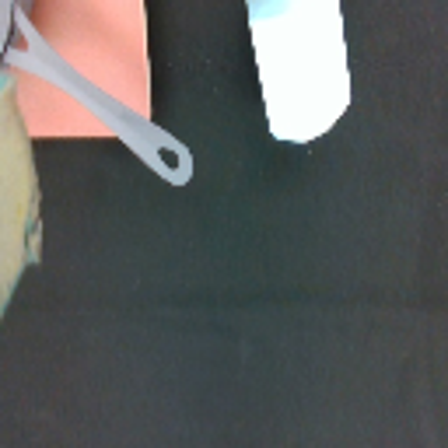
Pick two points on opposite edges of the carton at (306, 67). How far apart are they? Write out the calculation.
Actual size ≈ 5.1 cm
Opposite edges: (260, 74), (343, 62)
Size in pixels = sqrt((343 - 260)^2 + (74 - 62)^2) = 84 px
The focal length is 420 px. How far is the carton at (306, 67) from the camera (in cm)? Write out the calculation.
Depth = focal length * actual size / size in pixels = 420 * 5.1 / 84 = 25.5 cm
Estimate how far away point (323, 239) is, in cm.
35.8
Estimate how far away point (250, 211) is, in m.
0.352
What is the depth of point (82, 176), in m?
0.341
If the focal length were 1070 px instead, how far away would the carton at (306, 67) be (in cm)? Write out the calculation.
Depth = focal length * actual size / size in pixels = 1070 * 5.1 / 84 = 65.0 cm
